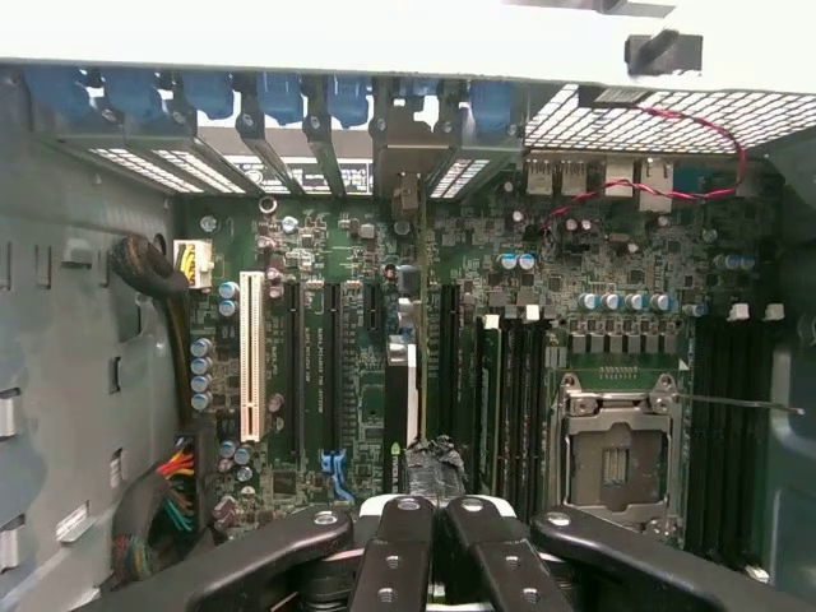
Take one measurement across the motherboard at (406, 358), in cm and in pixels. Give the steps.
Physical size ≈ 27.2 cm
Edges: (191, 356), (693, 362)
Apparent size = √((693 - 191)² + (362 - 356)²) = 502 px
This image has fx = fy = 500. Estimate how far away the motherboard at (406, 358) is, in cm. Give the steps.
Depth = focal length · physical size / apparent size = 500 · 27.2 / 502 = 27.1 cm
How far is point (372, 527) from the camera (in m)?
0.104
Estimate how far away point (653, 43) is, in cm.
11.5
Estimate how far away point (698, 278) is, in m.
0.277
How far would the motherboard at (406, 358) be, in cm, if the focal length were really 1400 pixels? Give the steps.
Depth = focal length · physical size / apparent size = 1400 · 27.2 / 502 = 75.9 cm
